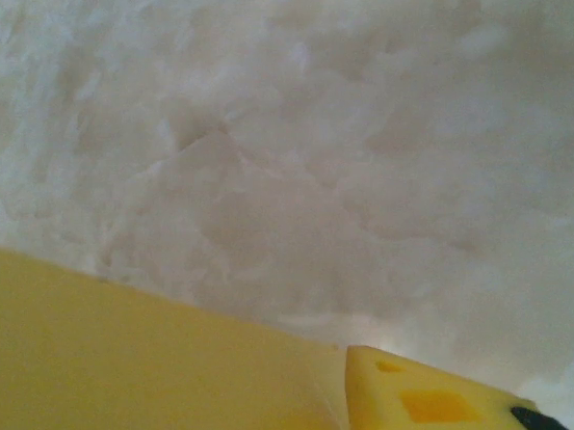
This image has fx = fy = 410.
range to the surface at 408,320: 14.7 cm
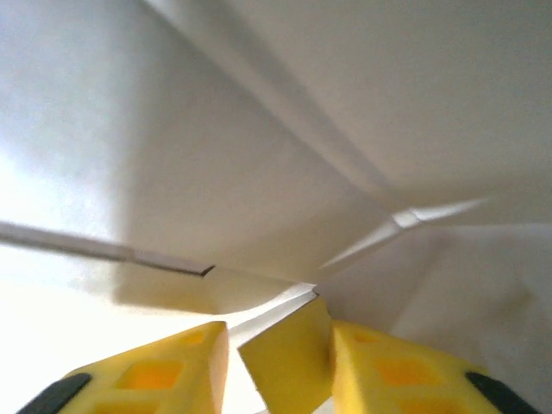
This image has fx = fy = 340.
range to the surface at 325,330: 10.1 cm
